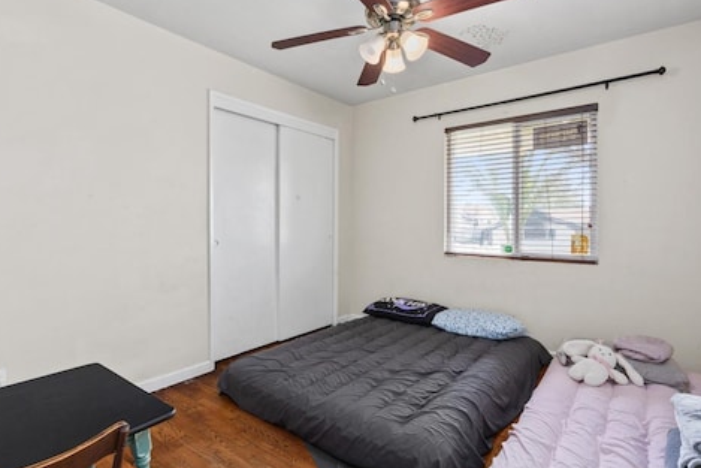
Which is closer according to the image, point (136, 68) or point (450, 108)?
point (136, 68)

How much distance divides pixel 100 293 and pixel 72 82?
4.16 ft

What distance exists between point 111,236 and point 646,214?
142 inches

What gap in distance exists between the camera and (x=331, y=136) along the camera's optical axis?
4.14 metres

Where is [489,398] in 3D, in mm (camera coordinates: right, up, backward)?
(743, -883, -2185)

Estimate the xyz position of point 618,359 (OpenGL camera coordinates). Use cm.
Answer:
(163, -76, -250)

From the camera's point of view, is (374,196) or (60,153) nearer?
(60,153)

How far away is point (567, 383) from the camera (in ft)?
7.78

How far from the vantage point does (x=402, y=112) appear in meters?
4.01

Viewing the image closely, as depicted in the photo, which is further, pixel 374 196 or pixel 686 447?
pixel 374 196

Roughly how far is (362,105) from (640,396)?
11.3 feet

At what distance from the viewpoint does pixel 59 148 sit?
2.20 m

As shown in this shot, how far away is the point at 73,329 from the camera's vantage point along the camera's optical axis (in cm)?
229

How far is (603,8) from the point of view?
8.09ft

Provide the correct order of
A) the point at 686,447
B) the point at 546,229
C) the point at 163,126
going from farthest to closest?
the point at 546,229
the point at 163,126
the point at 686,447

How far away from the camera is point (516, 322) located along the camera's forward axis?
316 cm

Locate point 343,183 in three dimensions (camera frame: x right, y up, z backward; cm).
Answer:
(-9, 56, -434)

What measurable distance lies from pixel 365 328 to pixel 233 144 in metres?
1.87

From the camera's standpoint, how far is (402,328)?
333 cm

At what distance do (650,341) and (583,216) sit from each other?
95 cm

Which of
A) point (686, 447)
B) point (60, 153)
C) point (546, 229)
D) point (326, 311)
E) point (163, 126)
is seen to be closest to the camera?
point (686, 447)

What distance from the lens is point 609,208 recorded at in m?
2.98

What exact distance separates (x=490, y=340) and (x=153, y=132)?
2838 millimetres
